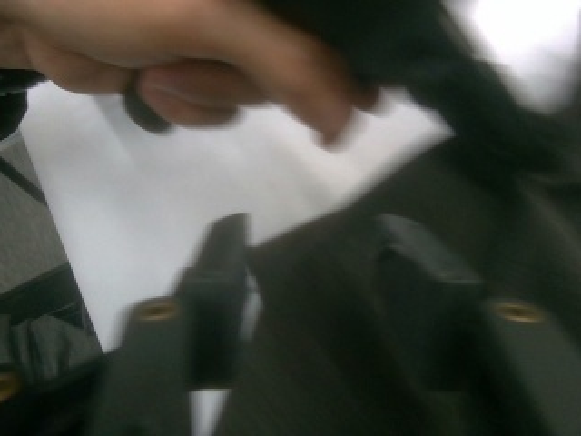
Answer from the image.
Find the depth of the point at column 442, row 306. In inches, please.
approximately 3.0 inches

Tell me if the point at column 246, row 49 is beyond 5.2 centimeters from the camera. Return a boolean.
true

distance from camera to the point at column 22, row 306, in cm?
approximately 37.0 centimeters

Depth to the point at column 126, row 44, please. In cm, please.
approximately 12.9 centimeters

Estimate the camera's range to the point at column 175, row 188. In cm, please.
approximately 24.7 centimeters

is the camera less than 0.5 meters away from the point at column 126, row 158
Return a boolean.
true

